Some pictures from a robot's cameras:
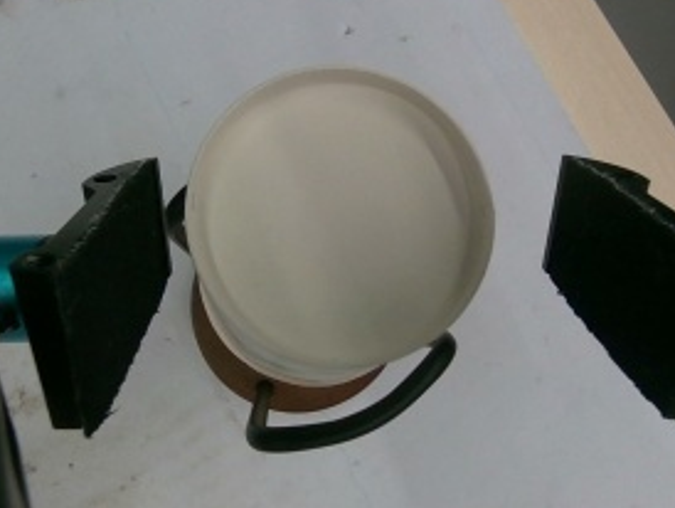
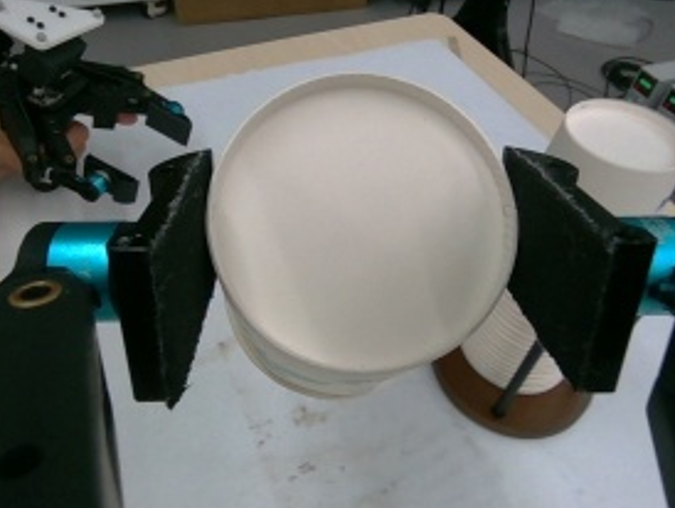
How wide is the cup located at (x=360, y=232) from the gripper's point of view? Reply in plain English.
The real width of the cup located at (x=360, y=232) is roughly 5.5 centimeters.
